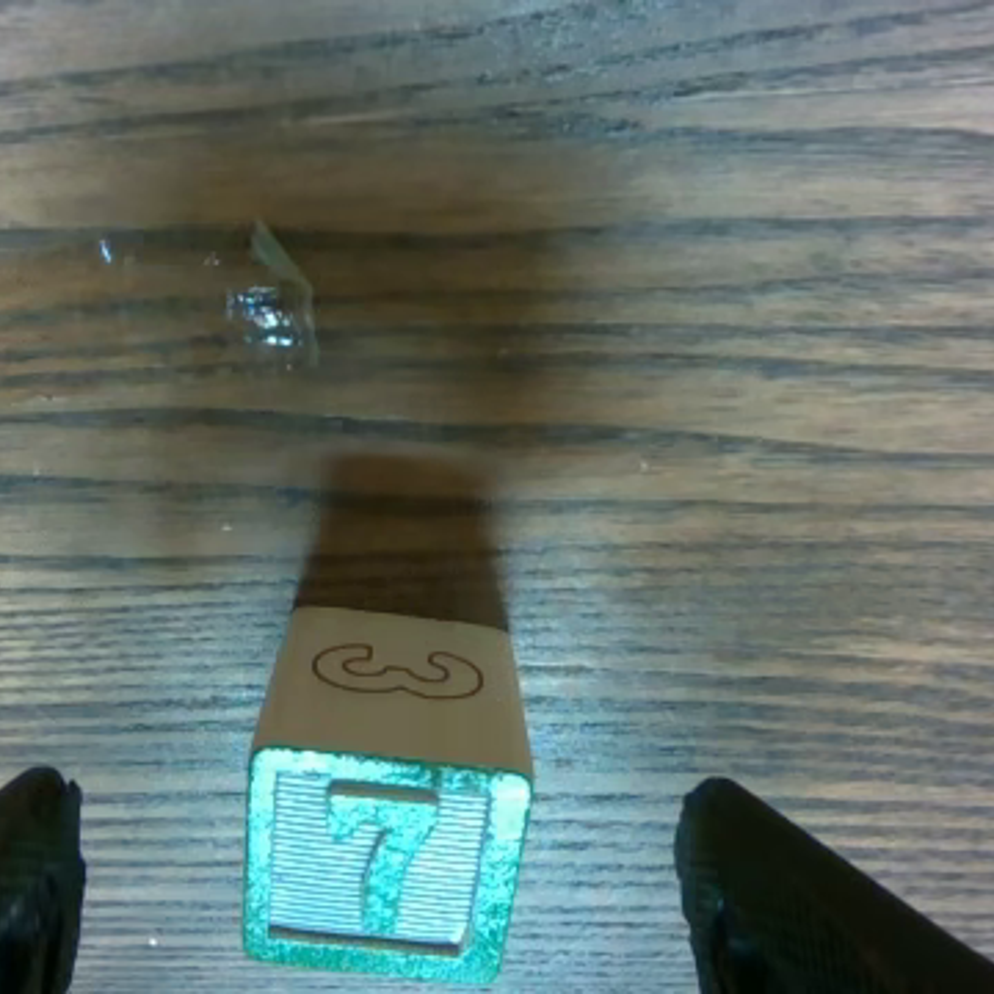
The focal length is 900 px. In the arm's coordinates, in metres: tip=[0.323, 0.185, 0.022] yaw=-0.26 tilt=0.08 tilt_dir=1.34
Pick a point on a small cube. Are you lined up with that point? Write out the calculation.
Small cube: pixel (393, 746)
Spot straight below the gripper: (399, 822)
Gap right in the picture ~ 0.000 m
Gap up in the picture ~ 0.009 m
Picture right, in the arm's axes = (cos(yaw), sin(yaw)) = (cos(-0.26), sin(-0.26)) = (0.966, -0.257)
Picture up, in the arm's axes = (-sin(yaw), cos(yaw)) = (0.257, 0.966)
Move = gap right * picture right + gap up * picture up = 0.000 * (0.966, -0.257) + 0.009 * (0.257, 0.966) = (0.002, 0.009) m
Target = tip + move = (0.323, 0.185) + (0.002, 0.009) = (0.325, 0.194) m
Distance to move = sqrt(0.002**2 + 0.009**2) = 0.009 m
Lined up (within 0.02 m)? 0.009 < 0.02, so yes
